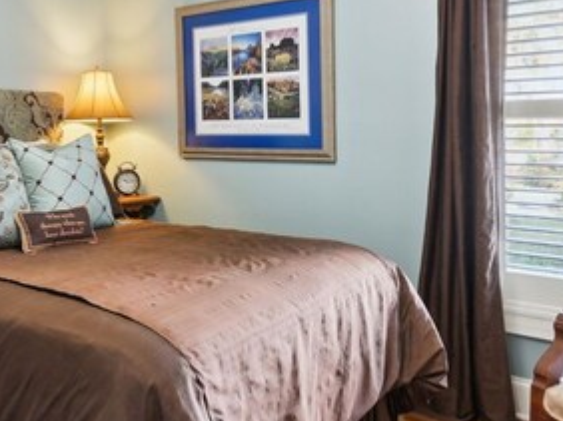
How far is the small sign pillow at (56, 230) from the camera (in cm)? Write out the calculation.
Edges: (19, 233), (91, 222)
Real span: about 28.8 cm
Span in pixels = sqrt((91 - 19)^2 + (233 - 222)^2) = 73 px
Focal length: about 600 px
Distance from the camera = focal length * real span / span in pixels = 600 * 28.8 / 73 = 236.7 cm
